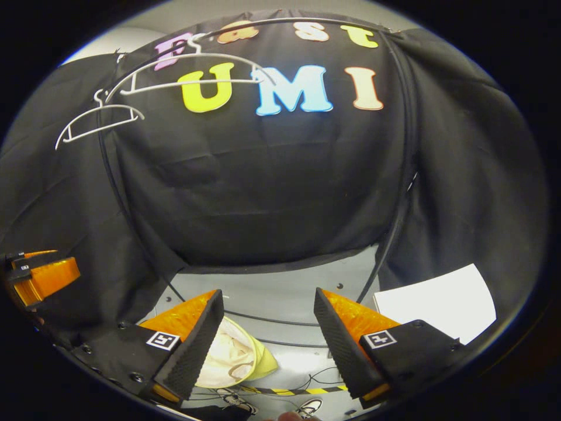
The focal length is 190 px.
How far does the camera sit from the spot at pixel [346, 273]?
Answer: roughly 1207 mm
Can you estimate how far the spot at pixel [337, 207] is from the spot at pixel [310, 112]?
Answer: roughly 619 mm
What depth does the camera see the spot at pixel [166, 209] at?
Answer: roughly 967 mm
